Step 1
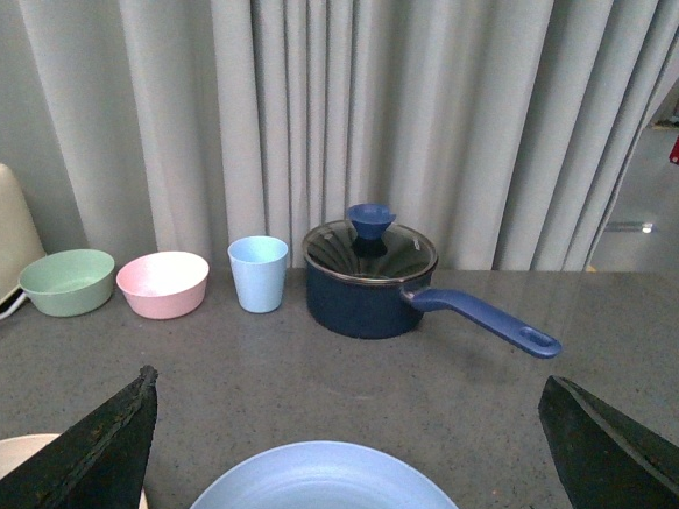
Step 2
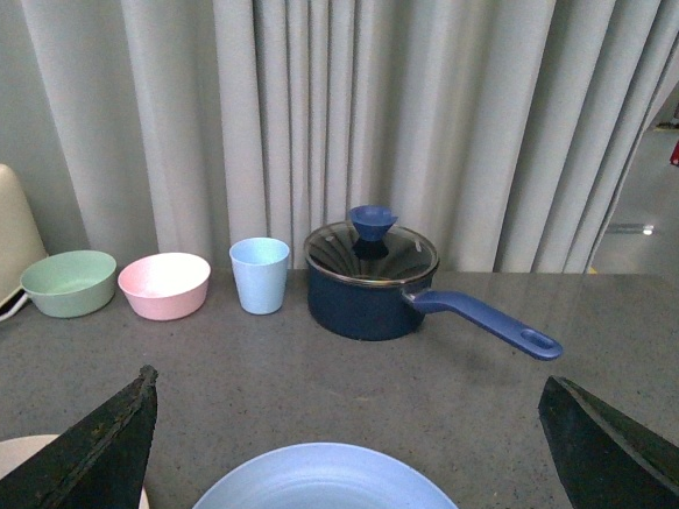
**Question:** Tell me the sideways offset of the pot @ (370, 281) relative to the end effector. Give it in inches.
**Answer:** 2.5 inches right

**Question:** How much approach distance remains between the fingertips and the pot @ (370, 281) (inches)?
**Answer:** about 14.9 inches

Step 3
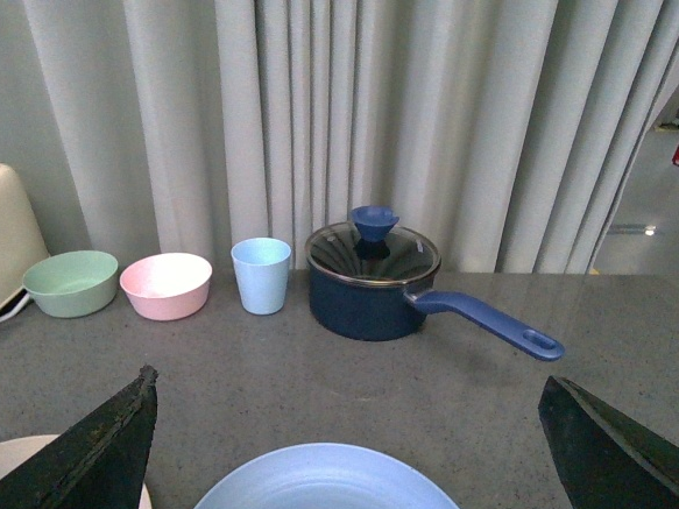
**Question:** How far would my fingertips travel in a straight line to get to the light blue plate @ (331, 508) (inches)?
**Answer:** about 12.2 inches

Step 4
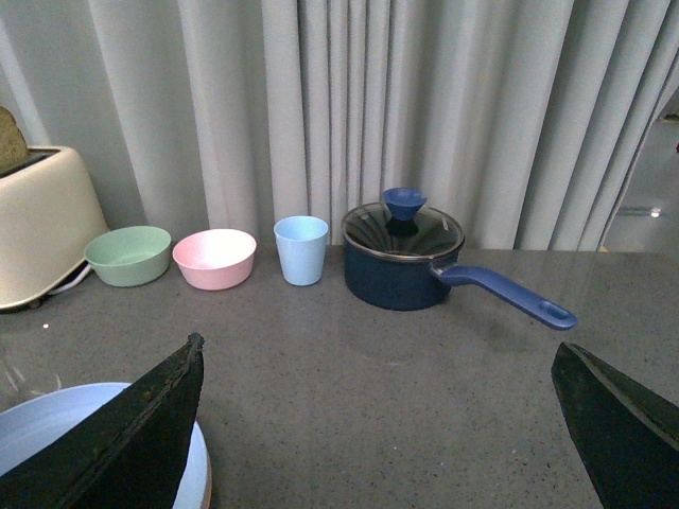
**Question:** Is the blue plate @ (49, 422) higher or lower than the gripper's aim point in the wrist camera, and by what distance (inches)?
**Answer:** 9.7 inches down

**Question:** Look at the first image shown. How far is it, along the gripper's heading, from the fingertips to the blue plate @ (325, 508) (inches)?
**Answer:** about 6.0 inches

